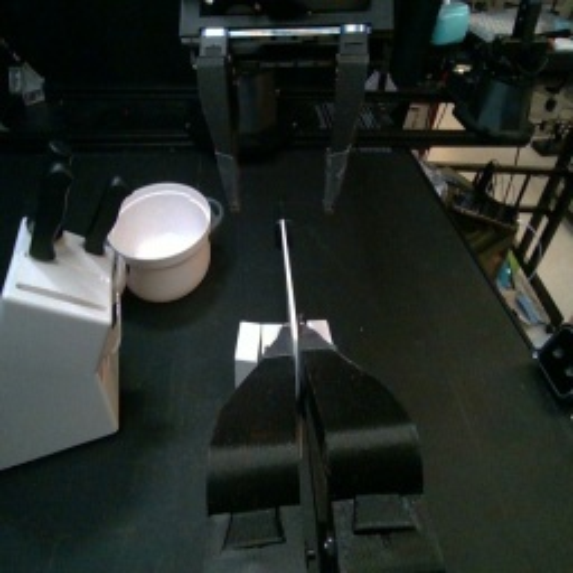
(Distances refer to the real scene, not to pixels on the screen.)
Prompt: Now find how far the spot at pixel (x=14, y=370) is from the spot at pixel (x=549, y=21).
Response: About 118.8 cm apart.

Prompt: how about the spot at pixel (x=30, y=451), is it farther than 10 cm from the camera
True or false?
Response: true

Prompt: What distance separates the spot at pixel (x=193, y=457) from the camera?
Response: I'd estimate 28.5 cm.

